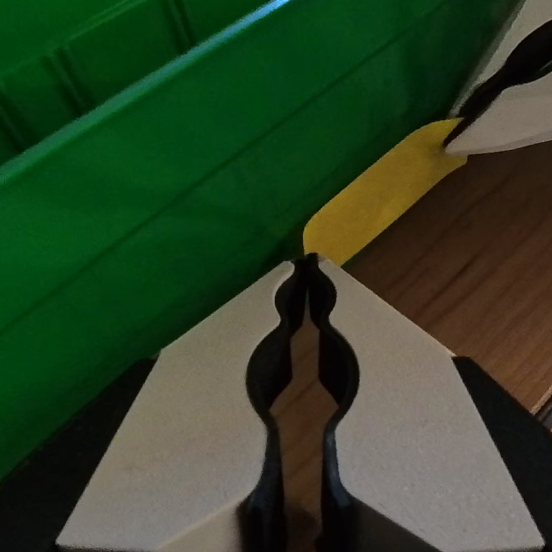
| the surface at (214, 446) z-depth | 3.1 inches |
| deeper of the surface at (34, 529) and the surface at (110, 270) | the surface at (110, 270) |
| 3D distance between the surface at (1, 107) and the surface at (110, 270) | 3.8 inches |
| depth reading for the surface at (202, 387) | 3.5 inches |
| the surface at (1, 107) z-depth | 6.8 inches |
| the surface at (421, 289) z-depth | 7.0 inches |
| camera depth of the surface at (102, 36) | 7.3 inches |
